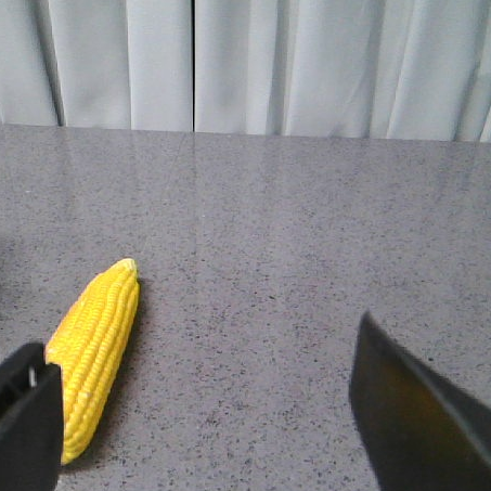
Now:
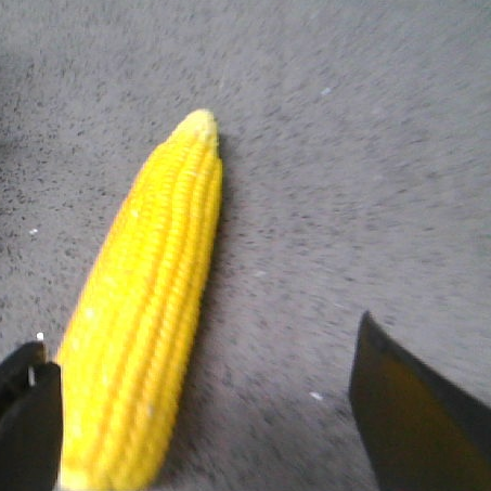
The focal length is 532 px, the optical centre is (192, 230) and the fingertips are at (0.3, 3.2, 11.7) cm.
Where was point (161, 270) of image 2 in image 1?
[98, 328]
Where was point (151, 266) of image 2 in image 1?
[91, 325]
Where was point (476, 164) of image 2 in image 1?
[297, 290]
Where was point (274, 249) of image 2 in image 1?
[172, 338]
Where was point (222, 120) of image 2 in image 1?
[142, 271]
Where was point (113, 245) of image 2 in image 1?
[68, 318]
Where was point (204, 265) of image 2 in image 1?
[124, 333]
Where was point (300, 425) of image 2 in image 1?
[183, 430]
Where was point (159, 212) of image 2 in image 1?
[98, 300]
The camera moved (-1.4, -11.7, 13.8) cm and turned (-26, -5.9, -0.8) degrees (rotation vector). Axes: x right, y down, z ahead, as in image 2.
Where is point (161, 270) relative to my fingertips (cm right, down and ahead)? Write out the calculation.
Same point in image 1: (98, 328)
Lens distortion: small
With the camera's turn undone = (98, 328) rotated by (26, 5.9, 0.8) degrees = (154, 81)
Disparity in y = 81 − 270 = -189 px
Pixels from centre = 81 − 230 = -149 px
Depth = (focal length × move down − pixels from centre × move ahead) ÷ disparity = (532 × (-11.7) − (-149) × 13.8) ÷ (-189) = (-6224.4 − (-2056.2)) ÷ (-189) = -4168.2 ÷ (-189) = 22.1 cm
Right of the camera = (x − centre x) × depth ÷ focal length = (161 − 192) × 22.1 ÷ 532 = -1.3 cm
Down from the camera = (y − centre y) × depth ÷ focal length = (270 − 230) × 22.1 ÷ 532 = 1.7 cm
Offset = (right, down, depth) − fingertips = (-1.3, 1.7, 22.1) − (0.3, 3.2, 11.7) = (-1.6, -1.5, 10.4) cm
Between the fingers? no
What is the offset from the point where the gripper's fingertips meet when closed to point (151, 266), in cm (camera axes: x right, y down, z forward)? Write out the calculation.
Same point in image 1: (91, 325)
Lens distortion: small
With the camera's turn undone = (91, 325) rotated by (26, 5.9, 0.8) degrees = (146, 78)
Disparity in y = 78 − 266 = -188 px
Pixels from centre = 78 − 230 = -152 px
Depth = (focal length × move down − pixels from centre × move ahead) ÷ disparity = (532 × (-11.7) − (-152) × 13.8) ÷ (-188) = (-6224.4 − (-2097.6)) ÷ (-188) = -4126.8 ÷ (-188) = 22.0 cm
Right of the camera = (x − centre x) × depth ÷ focal length = (151 − 192) × 22.0 ÷ 532 = -1.7 cm
Down from the camera = (y − centre y) × depth ÷ focal length = (266 − 230) × 22.0 ÷ 532 = 1.5 cm
Offset = (right, down, depth) − fingertips = (-1.7, 1.5, 22.0) − (0.3, 3.2, 11.7) = (-2.0, -1.7, 10.3) cm
Between the fingers? no
